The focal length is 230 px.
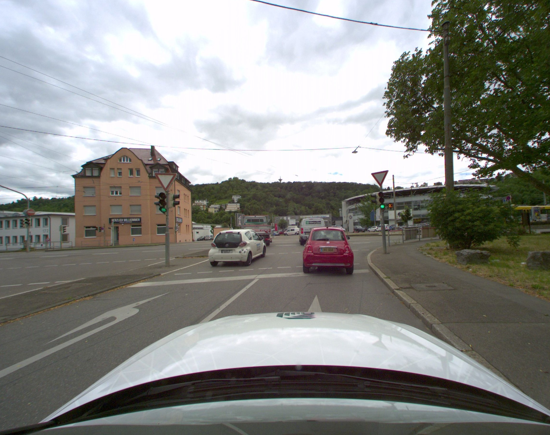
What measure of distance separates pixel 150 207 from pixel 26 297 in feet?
133

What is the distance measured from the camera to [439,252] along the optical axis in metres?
9.22

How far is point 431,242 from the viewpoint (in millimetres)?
13705

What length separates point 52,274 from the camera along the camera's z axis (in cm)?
931

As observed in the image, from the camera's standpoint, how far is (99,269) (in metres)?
9.99

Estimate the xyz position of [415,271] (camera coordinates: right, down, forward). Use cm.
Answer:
(396, 151, 619)

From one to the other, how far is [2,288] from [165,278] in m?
4.41

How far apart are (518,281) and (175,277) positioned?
29.3 ft

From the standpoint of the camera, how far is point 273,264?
9.23 m

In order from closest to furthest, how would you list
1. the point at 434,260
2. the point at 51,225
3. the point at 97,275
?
1. the point at 434,260
2. the point at 97,275
3. the point at 51,225

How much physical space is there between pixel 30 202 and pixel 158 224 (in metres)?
20.1

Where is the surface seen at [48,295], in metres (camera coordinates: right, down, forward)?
(-5.16, 1.79, 5.71)

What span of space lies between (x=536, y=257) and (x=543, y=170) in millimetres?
12069

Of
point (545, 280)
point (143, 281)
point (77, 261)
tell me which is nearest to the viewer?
point (545, 280)

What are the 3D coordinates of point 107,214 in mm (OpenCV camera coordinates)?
(-28055, -498, 41766)

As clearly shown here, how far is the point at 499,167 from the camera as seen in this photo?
1267 centimetres

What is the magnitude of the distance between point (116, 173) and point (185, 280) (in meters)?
44.0

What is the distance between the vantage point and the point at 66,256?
52.8 feet

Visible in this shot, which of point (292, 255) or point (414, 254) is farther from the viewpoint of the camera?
point (292, 255)

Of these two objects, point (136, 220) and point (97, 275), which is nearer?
point (97, 275)

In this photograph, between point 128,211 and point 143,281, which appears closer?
point 143,281

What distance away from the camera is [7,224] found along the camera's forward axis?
2085 inches

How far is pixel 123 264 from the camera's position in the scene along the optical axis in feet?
35.6
